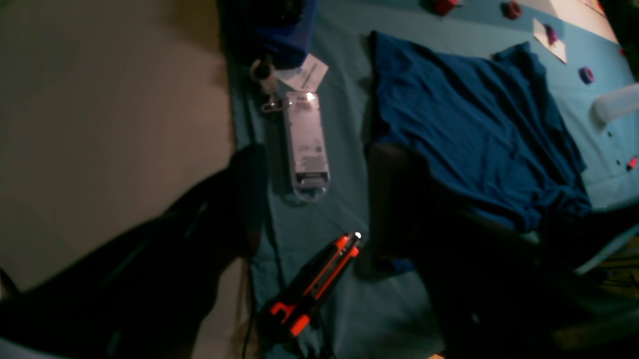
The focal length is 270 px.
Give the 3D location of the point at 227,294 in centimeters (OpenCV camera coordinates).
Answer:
(-10.4, 12.2, 29.3)

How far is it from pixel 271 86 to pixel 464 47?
0.454 meters

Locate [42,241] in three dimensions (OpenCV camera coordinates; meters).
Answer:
(-0.252, 0.053, 0.238)

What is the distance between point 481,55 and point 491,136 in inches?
7.84

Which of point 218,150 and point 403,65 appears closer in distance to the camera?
point 218,150

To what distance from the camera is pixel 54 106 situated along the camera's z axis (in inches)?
10.37

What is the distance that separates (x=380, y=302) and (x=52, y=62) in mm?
455

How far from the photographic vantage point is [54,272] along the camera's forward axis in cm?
23.7

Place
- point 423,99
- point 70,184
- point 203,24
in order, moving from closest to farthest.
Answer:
point 70,184
point 203,24
point 423,99

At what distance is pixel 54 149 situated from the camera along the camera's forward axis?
0.256 metres

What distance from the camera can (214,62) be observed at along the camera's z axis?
13.32 inches

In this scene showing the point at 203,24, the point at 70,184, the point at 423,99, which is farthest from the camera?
the point at 423,99

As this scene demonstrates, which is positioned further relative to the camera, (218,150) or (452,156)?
(452,156)

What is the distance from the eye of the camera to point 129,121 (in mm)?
288

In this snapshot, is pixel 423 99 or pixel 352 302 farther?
pixel 423 99

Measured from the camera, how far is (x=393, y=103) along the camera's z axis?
1.425ft

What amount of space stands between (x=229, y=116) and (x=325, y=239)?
19.4cm

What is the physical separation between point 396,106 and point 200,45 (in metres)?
0.290

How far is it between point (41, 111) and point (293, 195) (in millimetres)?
265

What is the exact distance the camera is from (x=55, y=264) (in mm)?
238

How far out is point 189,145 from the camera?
306 mm

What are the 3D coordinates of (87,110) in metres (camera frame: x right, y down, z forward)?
(-0.243, -0.073, 0.274)

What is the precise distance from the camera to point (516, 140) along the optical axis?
55.5 cm
